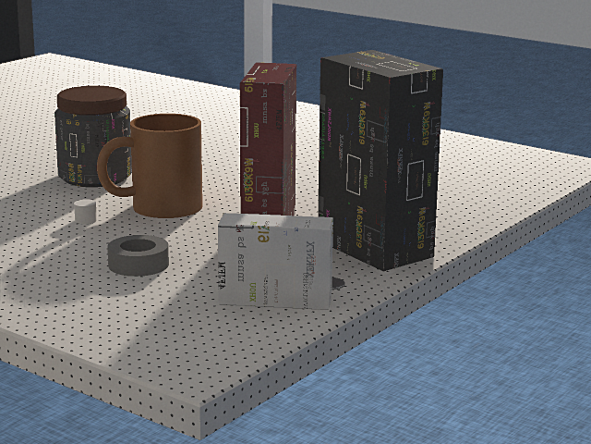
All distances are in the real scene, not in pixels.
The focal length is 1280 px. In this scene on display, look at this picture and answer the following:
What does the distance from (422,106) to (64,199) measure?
16.33 inches

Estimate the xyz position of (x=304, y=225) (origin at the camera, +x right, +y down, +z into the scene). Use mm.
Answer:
(7, 3, 1047)

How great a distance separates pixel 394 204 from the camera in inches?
44.51

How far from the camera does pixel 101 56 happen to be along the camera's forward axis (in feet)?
18.049

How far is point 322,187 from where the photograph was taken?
3.917 ft

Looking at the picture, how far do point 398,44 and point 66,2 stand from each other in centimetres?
194.6

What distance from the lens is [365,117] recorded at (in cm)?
112.3

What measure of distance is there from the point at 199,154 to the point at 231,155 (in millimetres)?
201

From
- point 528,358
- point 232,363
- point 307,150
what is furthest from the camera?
point 528,358

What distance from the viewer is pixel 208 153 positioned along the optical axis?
4.883 feet

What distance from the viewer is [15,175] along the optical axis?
1.402 meters

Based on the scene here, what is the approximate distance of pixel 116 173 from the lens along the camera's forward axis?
1.365 meters

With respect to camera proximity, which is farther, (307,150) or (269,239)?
(307,150)

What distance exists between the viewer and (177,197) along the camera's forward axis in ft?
4.165

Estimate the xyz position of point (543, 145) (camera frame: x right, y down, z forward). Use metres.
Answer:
(0.828, -0.254, 4.281)

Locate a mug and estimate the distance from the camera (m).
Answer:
(160, 166), 1.256 m

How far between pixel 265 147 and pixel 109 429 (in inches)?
54.13

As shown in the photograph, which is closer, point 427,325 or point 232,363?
point 232,363
